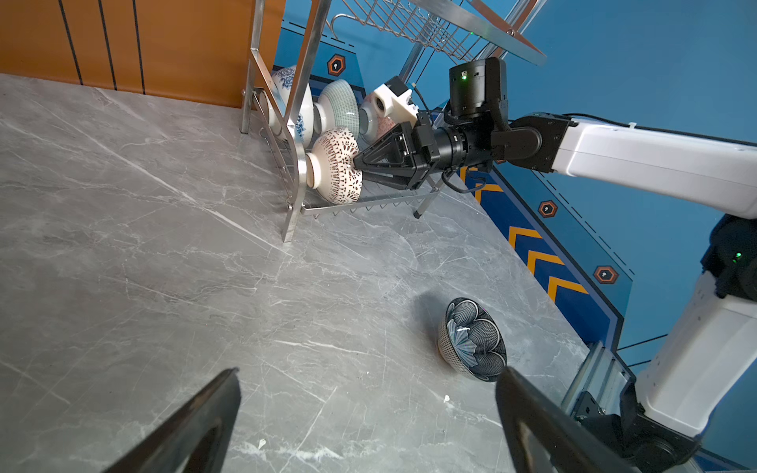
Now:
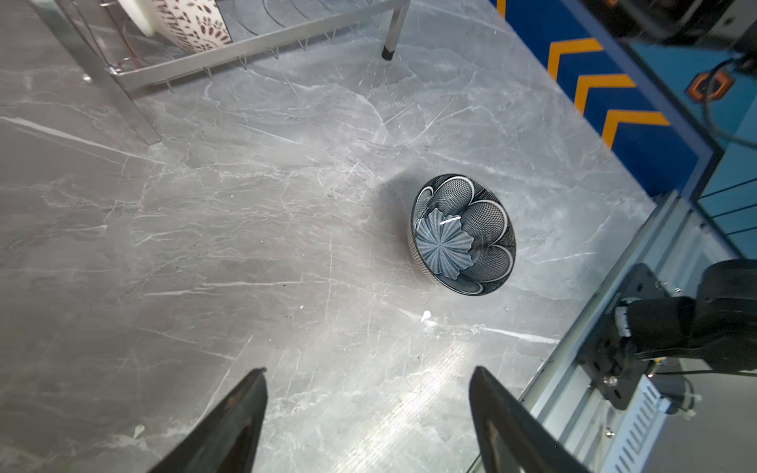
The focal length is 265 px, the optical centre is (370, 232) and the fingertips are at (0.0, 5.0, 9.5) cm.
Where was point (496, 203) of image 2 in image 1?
[492, 323]
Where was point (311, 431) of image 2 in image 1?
out of view
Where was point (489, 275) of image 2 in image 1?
[491, 371]
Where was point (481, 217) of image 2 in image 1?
[481, 331]
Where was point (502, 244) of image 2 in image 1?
[497, 351]
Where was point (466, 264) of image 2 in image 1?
[472, 363]
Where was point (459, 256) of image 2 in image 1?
[467, 357]
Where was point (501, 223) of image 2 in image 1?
[495, 337]
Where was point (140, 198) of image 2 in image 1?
[276, 275]
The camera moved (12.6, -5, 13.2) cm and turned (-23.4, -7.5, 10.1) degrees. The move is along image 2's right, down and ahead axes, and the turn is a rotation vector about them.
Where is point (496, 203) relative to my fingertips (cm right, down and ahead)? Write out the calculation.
Same point in image 1: (492, 323)
Lens distortion: small
Corrected for the turn = (492, 323) rotated by (23.4, 7.5, -10.1) degrees = (537, 188)
Parallax in x = 537 - 496 = 41 px
Pixels from centre = 537 - 370 = 167 px
Depth = (focal length * move right - pixels from centre * move ahead) / parallax = (265 * 12.6 - 167 * 13.2) / 41 = (3339 - 2204.4) / 41 = 1134.6 / 41 = 27.7 cm
Right of the camera = (x - centre x) * depth / focal length = (496 - 370) * 27.7 / 265 = 13.2 cm
Down from the camera = (y - centre y) * depth / focal length = (203 - 232) * 27.7 / 265 = -3.0 cm
From the fingertips = (right, down, depth) - fingertips = (13.2, -3.0, 27.7) - (0.0, 5.0, 9.5) = (13.2, -8.0, 18.2) cm
Between the fingers? no
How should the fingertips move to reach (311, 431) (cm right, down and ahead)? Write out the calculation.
Same point in image 1: out of view, so can't triangulate
Estimated depth: about 22.0 cm
Right of the camera: about -4.9 cm
Down from the camera: about 15.4 cm
From the fingertips = (right, down, depth) - fingertips = (-4.9, 15.4, 22.0) - (0.0, 5.0, 9.5) = (-4.9, 10.4, 12.5) cm
Between the fingers? no
